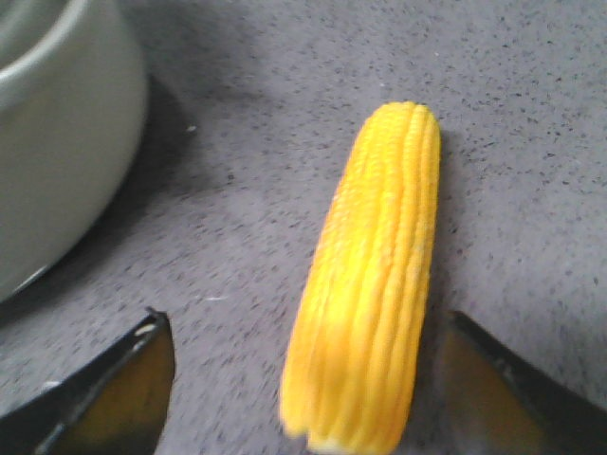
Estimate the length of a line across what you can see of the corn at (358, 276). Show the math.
True size: about 4.8 cm
Opposite edges: (310, 269), (427, 286)
Size in the image = sqrt((427 - 310)^2 + (286 - 269)^2) = 118 px
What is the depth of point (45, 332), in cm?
24.4
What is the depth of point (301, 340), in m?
0.181
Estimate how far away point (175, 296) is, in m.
0.241
